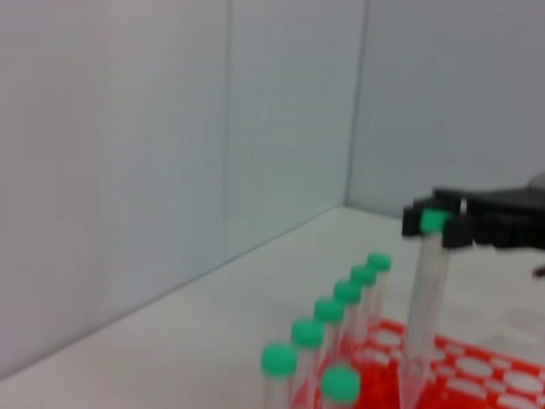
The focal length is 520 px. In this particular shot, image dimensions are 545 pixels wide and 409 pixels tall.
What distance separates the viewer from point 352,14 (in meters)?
0.836

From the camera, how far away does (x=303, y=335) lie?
12.42 inches

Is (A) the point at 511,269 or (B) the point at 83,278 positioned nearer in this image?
(B) the point at 83,278

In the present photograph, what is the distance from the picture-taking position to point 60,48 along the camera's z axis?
0.418m

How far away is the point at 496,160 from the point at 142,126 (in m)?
0.589

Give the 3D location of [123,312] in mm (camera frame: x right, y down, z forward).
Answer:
(-150, 111, 547)

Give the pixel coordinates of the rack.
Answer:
(478,371)

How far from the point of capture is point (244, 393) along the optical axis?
441 mm

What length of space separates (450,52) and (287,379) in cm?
69.7

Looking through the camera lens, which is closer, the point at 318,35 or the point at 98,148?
the point at 98,148

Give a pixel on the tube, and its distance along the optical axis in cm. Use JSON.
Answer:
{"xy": [423, 315], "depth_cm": 37.0}

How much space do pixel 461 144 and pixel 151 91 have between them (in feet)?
1.817

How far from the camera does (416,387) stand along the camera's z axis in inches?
14.74

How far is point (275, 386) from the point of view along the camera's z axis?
293 millimetres

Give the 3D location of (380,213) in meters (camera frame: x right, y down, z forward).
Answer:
(0.208, 0.012, 0.951)

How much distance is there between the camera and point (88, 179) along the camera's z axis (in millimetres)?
469

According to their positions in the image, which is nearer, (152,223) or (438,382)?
(438,382)

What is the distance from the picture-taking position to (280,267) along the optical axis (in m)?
0.693

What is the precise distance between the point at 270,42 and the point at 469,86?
1.178ft
